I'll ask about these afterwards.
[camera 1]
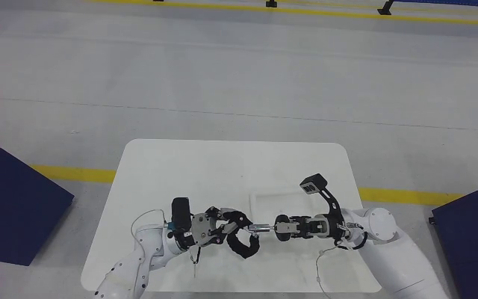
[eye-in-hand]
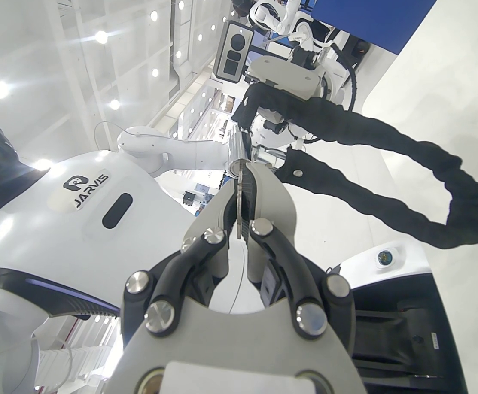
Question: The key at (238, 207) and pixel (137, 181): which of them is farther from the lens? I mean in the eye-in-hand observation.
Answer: pixel (137, 181)

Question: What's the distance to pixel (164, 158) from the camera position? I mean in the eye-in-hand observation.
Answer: approximately 54.7 centimeters

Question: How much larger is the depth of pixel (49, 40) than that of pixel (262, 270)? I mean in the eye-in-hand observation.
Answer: approximately 206.3 centimeters

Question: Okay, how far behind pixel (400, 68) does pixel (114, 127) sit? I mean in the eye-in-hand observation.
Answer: approximately 331.8 centimeters

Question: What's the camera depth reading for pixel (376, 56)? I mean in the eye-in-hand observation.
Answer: approximately 185.4 centimeters

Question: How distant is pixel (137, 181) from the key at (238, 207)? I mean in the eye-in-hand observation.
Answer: approximately 35.4 centimeters

